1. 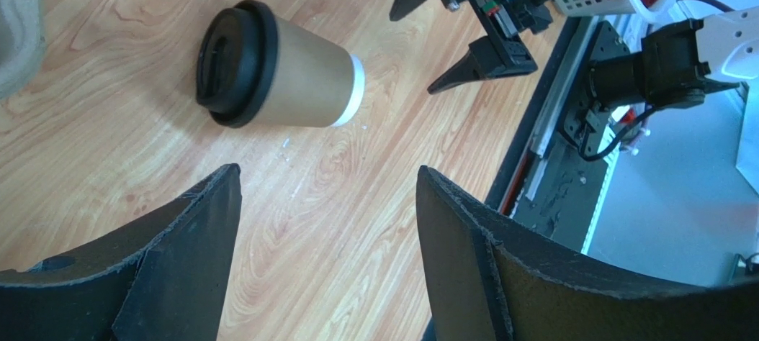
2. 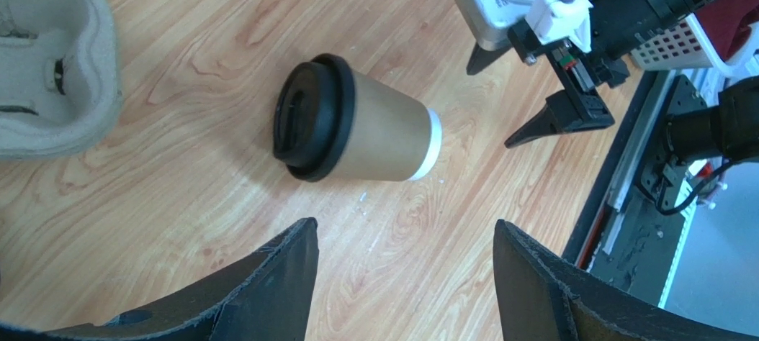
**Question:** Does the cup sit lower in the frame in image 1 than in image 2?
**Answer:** No.

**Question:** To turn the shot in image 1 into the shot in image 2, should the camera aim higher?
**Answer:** Yes.

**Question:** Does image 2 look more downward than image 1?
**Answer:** No.

